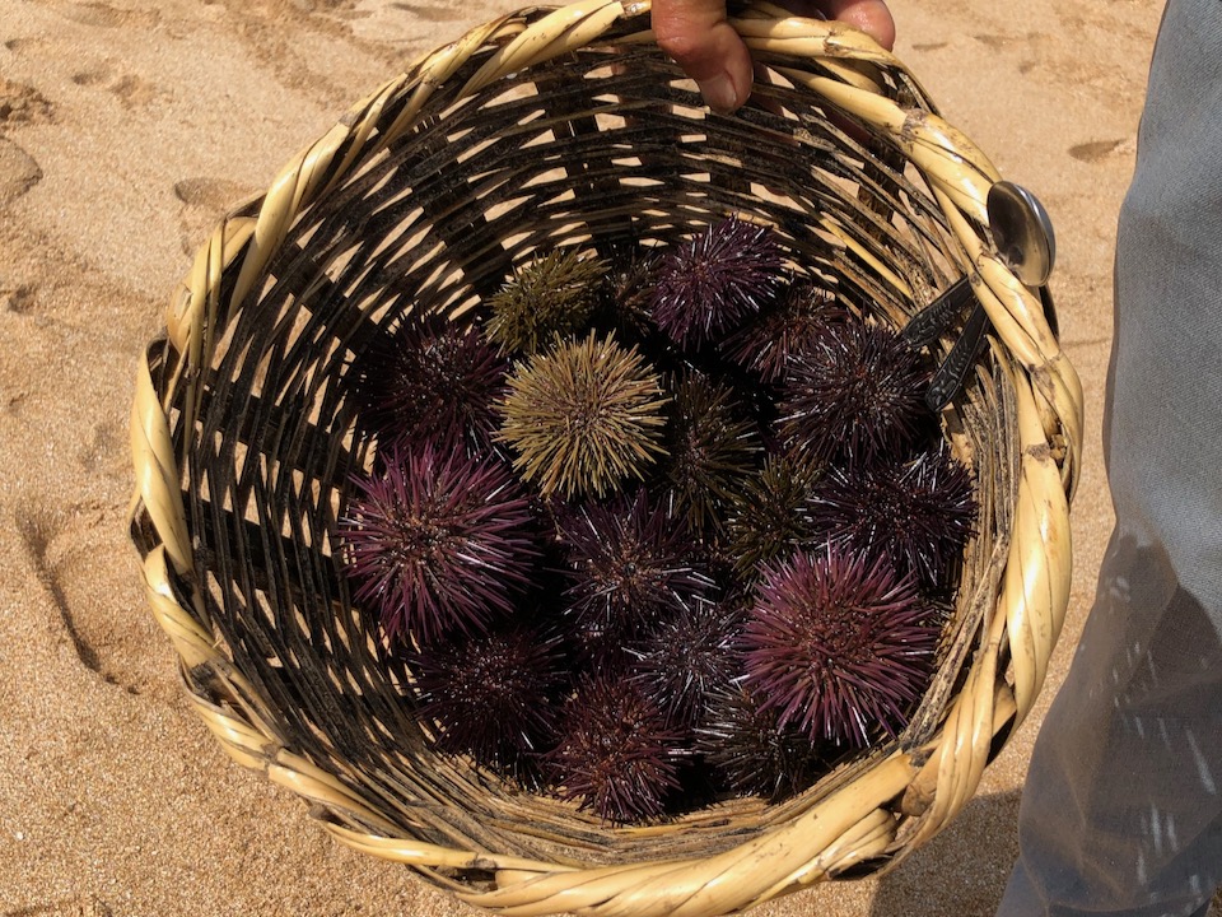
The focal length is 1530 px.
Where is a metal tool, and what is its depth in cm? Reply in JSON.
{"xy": [1017, 255], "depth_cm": 59.5}
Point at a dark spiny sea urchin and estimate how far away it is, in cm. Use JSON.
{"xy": [839, 647], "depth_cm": 64.4}
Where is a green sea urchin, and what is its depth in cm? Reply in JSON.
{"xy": [583, 418], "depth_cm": 69.1}
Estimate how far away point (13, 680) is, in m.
0.82
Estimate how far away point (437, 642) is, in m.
0.71
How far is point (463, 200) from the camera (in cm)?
76.3
